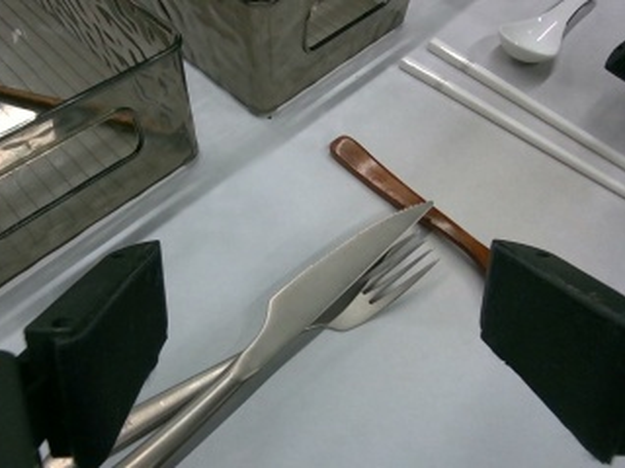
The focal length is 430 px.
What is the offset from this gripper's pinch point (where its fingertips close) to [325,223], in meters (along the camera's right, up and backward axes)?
(0.003, 0.014, -0.119)

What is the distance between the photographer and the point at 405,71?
0.297 metres

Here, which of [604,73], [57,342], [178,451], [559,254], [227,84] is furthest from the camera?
[604,73]

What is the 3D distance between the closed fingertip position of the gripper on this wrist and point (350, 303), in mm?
99

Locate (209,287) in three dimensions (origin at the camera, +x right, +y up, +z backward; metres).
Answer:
(-0.051, -0.027, -0.210)

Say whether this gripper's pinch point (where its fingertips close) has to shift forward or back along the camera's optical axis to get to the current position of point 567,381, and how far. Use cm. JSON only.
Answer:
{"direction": "back", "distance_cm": 3.6}

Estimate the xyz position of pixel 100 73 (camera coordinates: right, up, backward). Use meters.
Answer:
(-0.140, 0.106, -0.272)

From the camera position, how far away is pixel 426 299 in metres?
0.216

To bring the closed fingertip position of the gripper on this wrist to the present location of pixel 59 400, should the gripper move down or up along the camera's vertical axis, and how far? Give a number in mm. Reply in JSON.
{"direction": "down", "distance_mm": 18}

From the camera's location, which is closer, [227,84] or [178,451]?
[178,451]

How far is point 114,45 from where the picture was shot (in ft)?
0.801

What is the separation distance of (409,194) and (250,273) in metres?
0.098

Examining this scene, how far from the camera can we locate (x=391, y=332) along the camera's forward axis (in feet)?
0.678

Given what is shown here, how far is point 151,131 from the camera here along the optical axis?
20.4 centimetres

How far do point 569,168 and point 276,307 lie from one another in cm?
20.2

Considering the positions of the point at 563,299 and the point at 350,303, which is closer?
the point at 563,299

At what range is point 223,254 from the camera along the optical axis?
219mm

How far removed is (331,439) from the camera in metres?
0.181

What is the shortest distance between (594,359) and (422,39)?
0.296 meters

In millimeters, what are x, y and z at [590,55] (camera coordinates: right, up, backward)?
(204, 132, -321)

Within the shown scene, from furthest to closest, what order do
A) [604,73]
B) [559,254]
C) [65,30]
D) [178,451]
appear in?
1. [604,73]
2. [65,30]
3. [559,254]
4. [178,451]

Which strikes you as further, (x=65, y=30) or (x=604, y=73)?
(x=604, y=73)

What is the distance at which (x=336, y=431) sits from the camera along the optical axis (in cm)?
18.3

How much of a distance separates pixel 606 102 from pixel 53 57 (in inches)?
14.83

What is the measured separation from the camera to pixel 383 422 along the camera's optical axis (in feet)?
0.613

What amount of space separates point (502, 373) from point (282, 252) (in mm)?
120
